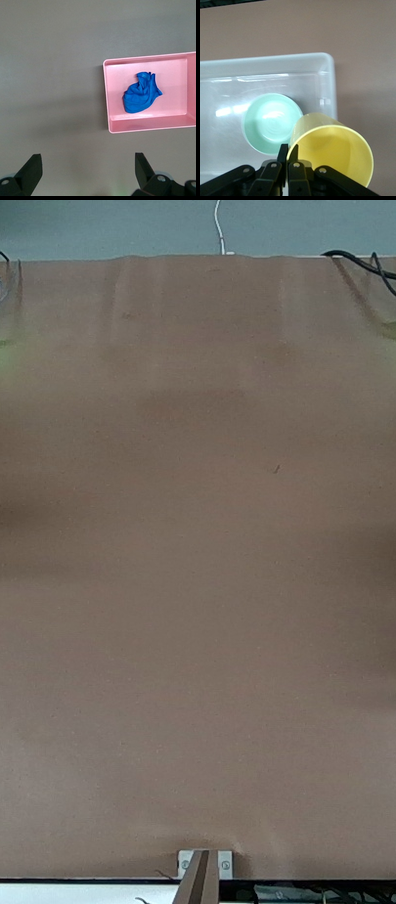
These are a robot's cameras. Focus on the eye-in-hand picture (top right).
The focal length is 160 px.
1. I'd like to know the distance between the bowl at x=270, y=122 and the box at x=207, y=69.
A: 1.4 inches
B: 3.0 inches
C: 0.7 inches
D: 6.3 inches
D
2. Is the gap between the camera and the box at x=207, y=69 smaller than 20 inches?
A: No
B: Yes
B
3. Please report the distance between the lens and the bowl at x=270, y=122.
A: 44.7 inches
B: 13.6 inches
C: 20.2 inches
D: 30.1 inches
B
